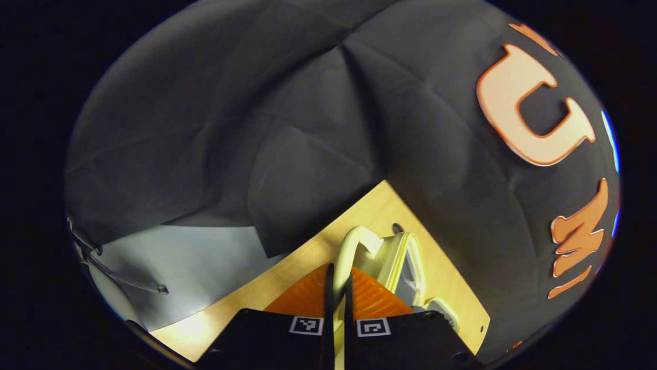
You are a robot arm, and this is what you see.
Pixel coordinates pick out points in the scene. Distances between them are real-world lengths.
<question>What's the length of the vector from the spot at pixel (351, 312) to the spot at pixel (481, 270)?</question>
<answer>25.7 inches</answer>
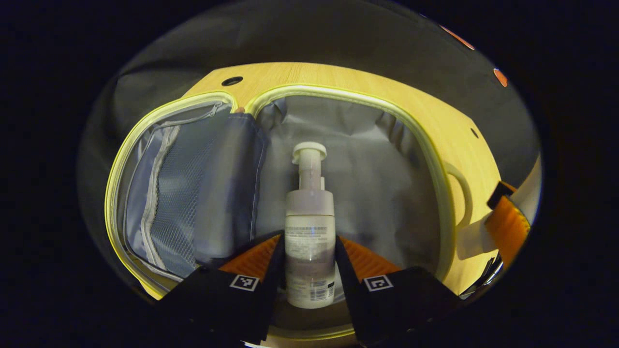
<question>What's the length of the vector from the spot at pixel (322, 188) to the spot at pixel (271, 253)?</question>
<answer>3.0 inches</answer>
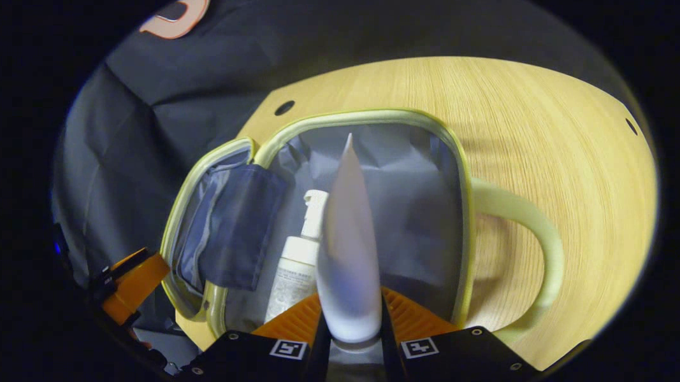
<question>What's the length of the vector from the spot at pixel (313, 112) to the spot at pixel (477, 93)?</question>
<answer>10.8 inches</answer>
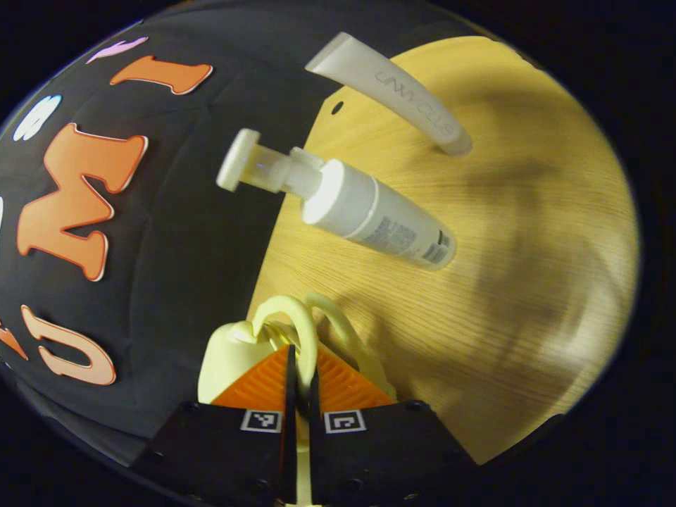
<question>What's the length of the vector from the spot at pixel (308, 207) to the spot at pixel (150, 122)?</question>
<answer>22.6 inches</answer>
